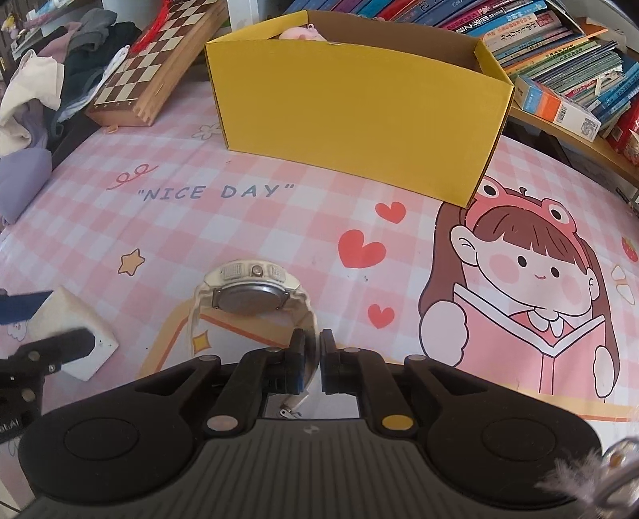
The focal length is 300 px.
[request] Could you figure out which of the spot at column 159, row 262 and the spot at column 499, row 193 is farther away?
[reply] The spot at column 499, row 193.
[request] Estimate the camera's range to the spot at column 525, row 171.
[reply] 0.268 m.
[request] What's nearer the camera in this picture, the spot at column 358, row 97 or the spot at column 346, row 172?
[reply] The spot at column 358, row 97.
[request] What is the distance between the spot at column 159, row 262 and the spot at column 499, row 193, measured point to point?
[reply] 0.309 m.
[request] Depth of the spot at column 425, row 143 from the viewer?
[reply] 0.198 m.
